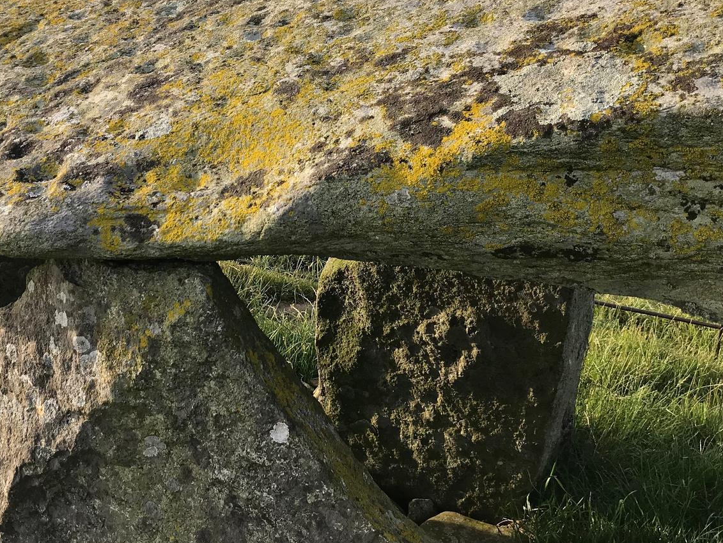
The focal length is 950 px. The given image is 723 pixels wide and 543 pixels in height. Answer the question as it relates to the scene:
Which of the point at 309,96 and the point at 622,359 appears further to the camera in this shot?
the point at 622,359

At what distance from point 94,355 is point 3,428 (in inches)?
18.8

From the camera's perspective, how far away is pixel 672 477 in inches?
178

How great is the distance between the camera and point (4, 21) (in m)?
3.99

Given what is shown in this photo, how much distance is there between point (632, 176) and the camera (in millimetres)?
2371

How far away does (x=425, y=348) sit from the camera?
439 cm

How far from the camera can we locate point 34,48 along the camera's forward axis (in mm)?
3719

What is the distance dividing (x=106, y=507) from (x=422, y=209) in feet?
4.81

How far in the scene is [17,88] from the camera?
3448 millimetres

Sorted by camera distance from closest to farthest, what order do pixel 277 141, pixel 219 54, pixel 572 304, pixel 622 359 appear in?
pixel 277 141 → pixel 219 54 → pixel 572 304 → pixel 622 359

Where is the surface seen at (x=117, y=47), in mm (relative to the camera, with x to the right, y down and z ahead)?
(-943, -869, 3578)

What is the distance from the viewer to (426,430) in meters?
4.49

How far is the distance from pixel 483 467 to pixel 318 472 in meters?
1.65

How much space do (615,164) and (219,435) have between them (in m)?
1.44

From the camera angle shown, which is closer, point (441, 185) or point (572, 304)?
point (441, 185)

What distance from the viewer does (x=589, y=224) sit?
7.95 ft

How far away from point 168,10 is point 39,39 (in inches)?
21.6

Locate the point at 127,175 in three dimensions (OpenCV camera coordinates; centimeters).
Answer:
(-72, -29, 285)

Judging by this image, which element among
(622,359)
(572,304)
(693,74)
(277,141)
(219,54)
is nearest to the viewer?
(693,74)

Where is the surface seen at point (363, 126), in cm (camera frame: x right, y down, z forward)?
(0, -41, 265)

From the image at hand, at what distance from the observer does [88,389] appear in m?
2.98

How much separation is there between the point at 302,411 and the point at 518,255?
3.07ft
